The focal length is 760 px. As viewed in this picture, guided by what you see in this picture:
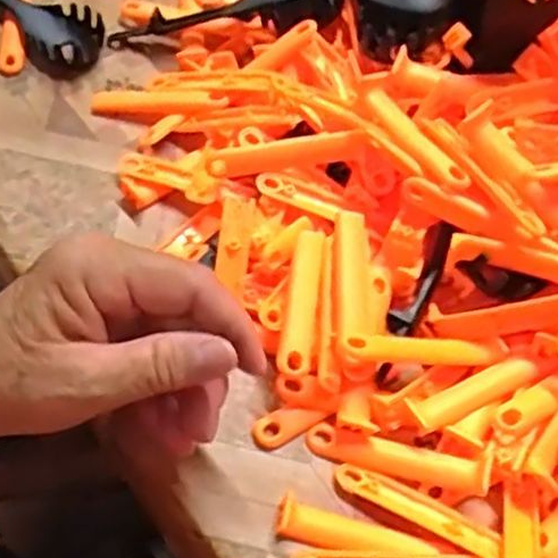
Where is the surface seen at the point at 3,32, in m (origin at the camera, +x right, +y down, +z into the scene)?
(-0.160, -0.143, 0.435)

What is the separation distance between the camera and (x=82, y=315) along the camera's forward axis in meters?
0.273

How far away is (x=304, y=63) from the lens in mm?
423

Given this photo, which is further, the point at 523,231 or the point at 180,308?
the point at 523,231

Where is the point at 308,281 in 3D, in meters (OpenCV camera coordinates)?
(0.013, 0.002, 0.357)

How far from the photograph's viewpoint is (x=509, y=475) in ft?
1.082

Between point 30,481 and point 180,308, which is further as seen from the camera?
point 30,481

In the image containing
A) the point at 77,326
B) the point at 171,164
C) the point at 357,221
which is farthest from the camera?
the point at 171,164

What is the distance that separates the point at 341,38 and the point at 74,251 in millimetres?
228

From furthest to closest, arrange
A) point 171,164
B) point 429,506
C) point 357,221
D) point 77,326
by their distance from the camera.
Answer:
1. point 171,164
2. point 357,221
3. point 429,506
4. point 77,326

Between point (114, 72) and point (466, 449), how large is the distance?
0.283 m

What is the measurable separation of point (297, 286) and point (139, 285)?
3.84 inches

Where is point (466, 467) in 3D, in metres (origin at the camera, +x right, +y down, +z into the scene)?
(0.078, 0.080, 0.331)

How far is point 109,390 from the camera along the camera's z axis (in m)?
0.265

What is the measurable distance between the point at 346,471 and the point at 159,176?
0.176m

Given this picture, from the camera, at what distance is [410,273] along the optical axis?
36.8cm

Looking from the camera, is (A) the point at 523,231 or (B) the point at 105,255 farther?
(A) the point at 523,231

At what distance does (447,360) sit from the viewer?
1.157ft

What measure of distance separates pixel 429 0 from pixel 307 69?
0.223 ft

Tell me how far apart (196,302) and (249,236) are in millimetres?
89

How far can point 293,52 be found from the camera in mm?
422

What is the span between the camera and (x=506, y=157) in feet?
1.171

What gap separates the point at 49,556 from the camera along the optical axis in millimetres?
454
